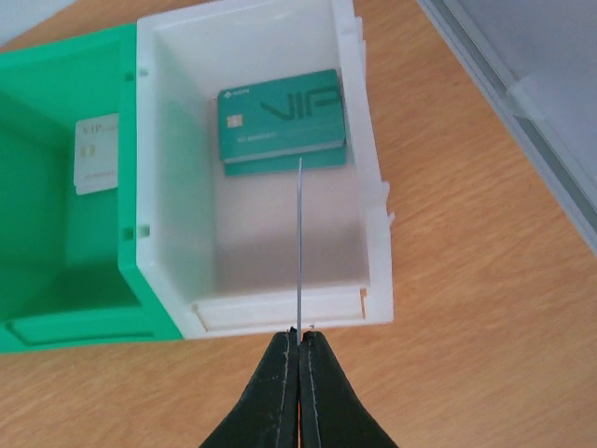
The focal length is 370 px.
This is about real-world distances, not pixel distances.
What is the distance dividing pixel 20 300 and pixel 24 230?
4.6cm

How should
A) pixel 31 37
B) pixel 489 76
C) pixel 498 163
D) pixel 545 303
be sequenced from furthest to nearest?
pixel 31 37 > pixel 489 76 > pixel 498 163 > pixel 545 303

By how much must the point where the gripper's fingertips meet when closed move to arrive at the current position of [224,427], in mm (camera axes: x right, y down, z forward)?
(-11, -3, -42)

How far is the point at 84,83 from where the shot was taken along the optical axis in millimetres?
241

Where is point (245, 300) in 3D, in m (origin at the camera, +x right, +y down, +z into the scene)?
(-0.027, 0.043, 0.199)

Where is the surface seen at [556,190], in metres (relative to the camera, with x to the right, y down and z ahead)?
(0.159, -0.019, 0.221)

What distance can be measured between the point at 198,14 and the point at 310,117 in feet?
0.295

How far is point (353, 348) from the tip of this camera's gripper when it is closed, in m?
0.142

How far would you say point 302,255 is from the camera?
0.791 feet

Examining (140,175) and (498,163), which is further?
(498,163)

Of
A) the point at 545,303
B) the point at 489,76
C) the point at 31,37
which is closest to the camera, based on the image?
the point at 545,303

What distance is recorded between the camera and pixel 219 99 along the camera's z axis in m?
0.262

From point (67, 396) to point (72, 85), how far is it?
21.4cm

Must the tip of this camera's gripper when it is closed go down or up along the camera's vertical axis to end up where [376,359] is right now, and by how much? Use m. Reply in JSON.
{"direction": "down", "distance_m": 0.050}

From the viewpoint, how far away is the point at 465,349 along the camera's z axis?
0.213 metres

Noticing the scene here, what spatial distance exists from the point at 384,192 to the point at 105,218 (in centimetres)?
21.1

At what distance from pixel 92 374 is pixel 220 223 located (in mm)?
139

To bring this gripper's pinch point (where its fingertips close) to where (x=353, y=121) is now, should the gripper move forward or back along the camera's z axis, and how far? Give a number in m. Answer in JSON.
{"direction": "forward", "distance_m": 0.077}

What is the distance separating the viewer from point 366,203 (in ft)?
0.541

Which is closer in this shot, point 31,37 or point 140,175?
point 140,175

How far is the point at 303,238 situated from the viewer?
0.243 metres

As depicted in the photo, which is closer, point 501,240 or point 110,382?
point 501,240

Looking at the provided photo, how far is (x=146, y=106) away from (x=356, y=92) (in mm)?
110

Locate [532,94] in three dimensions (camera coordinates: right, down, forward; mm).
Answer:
(156, -84, 240)

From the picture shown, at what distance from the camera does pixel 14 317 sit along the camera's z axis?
22.7 cm

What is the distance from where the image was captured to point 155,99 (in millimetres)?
195

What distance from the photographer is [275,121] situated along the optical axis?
251 mm
